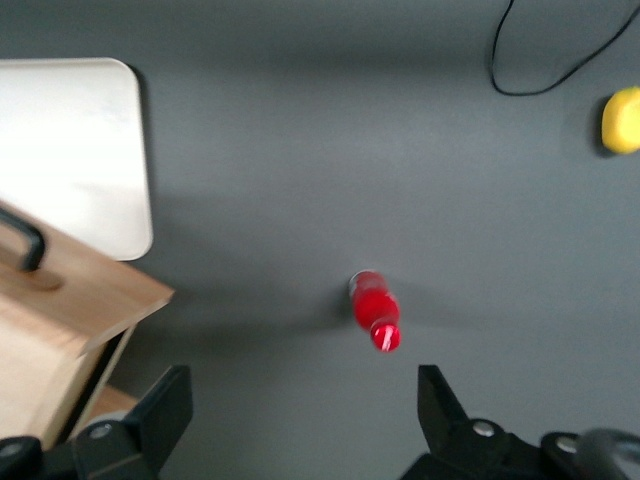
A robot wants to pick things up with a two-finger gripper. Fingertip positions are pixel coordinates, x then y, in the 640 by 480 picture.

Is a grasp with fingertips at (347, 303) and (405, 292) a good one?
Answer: No

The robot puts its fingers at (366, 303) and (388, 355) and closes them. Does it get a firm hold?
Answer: Yes

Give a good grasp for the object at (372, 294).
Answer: [[357, 341], [403, 307]]

